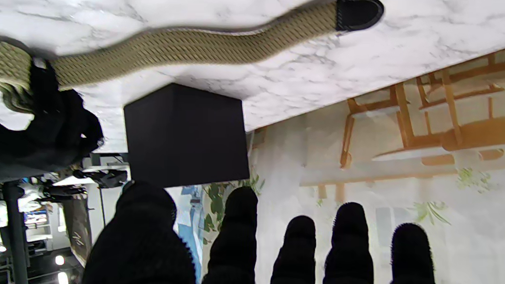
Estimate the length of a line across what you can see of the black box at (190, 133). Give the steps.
Actual span ≈ 19.4 cm
Opposite edges: (127, 139), (243, 128)
Apparent span = √((243 − 127)² + (139 − 128)²) = 117 px
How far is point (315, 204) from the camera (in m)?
0.764
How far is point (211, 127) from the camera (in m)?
0.424
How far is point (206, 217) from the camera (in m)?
1.153
